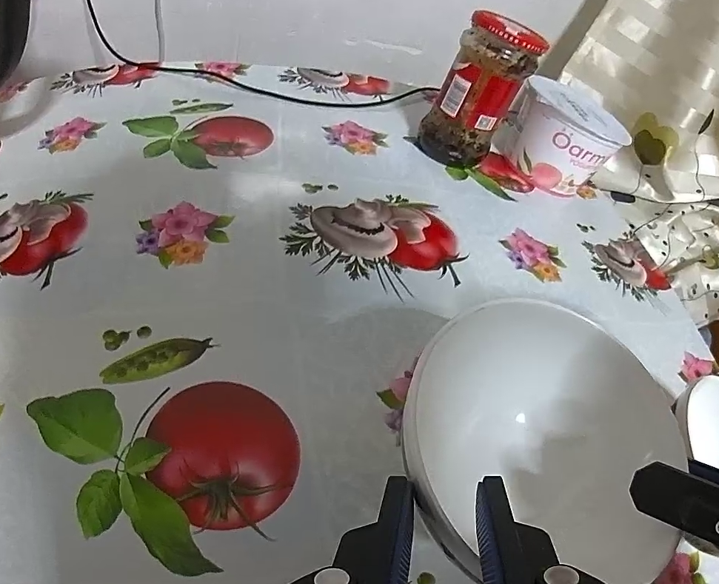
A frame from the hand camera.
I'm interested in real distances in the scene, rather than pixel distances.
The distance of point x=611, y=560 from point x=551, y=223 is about 0.302 metres.
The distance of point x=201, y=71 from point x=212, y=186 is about 0.187 metres.
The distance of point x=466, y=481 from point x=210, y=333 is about 0.138 metres.
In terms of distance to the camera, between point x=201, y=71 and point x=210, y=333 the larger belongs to point x=201, y=71.
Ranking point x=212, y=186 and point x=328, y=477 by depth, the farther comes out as point x=212, y=186.
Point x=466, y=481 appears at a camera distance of 0.147 metres.
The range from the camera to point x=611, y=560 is 0.120 metres.
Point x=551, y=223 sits 0.368 metres from the camera.
